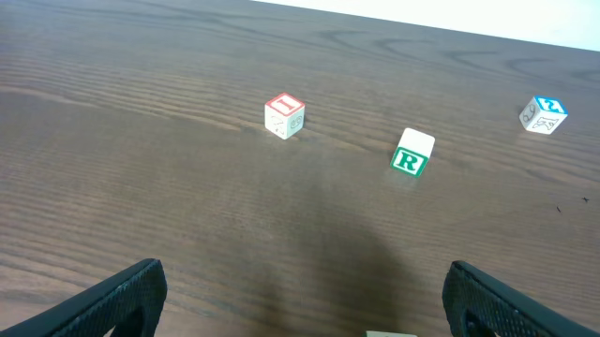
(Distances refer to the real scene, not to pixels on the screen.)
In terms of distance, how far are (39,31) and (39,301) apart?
40.7 cm

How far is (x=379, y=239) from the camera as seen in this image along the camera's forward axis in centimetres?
24.6

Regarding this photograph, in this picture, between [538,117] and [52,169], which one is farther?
[538,117]

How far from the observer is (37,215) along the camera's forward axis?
0.234 meters

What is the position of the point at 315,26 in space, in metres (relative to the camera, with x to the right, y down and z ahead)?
(0.022, -0.237, 0.502)

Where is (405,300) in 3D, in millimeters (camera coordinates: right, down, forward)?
(73, 94, 215)

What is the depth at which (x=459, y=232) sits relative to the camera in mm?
256

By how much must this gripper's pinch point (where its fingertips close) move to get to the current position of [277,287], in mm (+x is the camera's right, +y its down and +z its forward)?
(-17, 50, 118)

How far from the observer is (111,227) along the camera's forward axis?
233 millimetres

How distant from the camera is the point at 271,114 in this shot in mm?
304

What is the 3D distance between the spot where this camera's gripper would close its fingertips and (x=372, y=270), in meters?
0.150

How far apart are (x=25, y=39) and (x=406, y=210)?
522 mm

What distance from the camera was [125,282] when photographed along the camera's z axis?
0.077 metres

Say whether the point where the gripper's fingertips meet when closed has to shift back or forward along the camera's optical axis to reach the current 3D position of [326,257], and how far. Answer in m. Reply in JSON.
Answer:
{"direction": "forward", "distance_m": 0.136}

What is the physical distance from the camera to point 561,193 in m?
0.296

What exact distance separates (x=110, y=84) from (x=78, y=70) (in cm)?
5.5

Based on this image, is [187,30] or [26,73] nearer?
[26,73]

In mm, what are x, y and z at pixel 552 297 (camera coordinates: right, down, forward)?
(187, 96, 225)

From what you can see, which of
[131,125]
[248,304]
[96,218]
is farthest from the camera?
[131,125]

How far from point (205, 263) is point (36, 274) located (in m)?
0.112

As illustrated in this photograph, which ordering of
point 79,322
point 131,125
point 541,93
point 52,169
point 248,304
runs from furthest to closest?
point 541,93, point 131,125, point 52,169, point 248,304, point 79,322

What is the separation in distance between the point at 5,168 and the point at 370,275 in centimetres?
32.0

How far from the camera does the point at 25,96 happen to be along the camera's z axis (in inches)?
12.80

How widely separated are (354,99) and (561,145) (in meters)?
0.243

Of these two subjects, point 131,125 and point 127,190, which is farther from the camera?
point 131,125

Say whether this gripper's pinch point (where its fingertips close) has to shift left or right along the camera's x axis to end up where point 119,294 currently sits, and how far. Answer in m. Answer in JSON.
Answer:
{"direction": "left", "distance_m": 0.044}

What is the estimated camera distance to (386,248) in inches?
9.47
